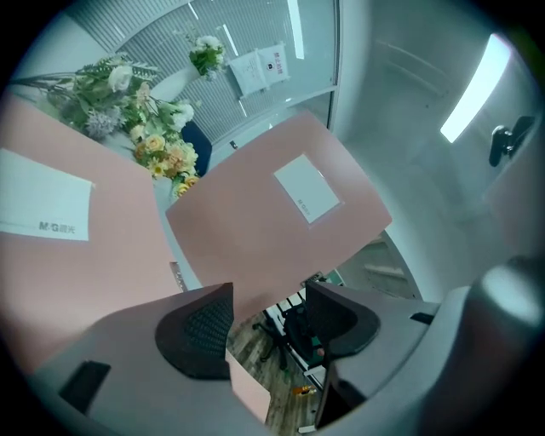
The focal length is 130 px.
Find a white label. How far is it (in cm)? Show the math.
Position in the image: (300, 177)
Edge pixels: (289, 162), (324, 213)
Size in pixels = √((324 − 289)² + (213 − 162)²) = 62 px
Physical size ≈ 9.0 cm
Depth = focal length × physical size / size in pixels = 130 × 9.0 / 62 = 18.9 cm
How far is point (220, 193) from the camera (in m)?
0.191
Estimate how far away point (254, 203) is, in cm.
18.4
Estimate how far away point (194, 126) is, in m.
0.710
